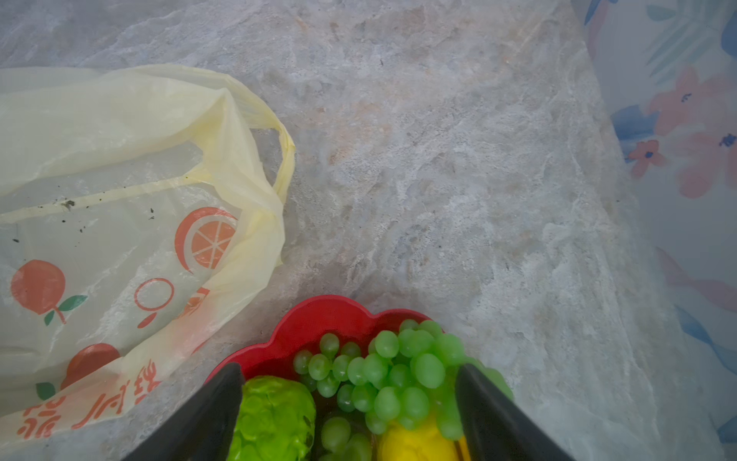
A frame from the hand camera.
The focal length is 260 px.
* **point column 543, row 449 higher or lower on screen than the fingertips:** lower
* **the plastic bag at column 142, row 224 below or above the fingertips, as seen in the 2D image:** above
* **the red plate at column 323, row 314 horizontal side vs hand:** left
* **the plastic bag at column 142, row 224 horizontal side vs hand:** left
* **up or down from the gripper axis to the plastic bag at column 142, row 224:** down
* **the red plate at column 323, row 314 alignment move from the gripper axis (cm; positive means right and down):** [-2.6, 7.3]
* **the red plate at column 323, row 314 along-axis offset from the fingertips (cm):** 10.8
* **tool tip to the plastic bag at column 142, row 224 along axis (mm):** 175
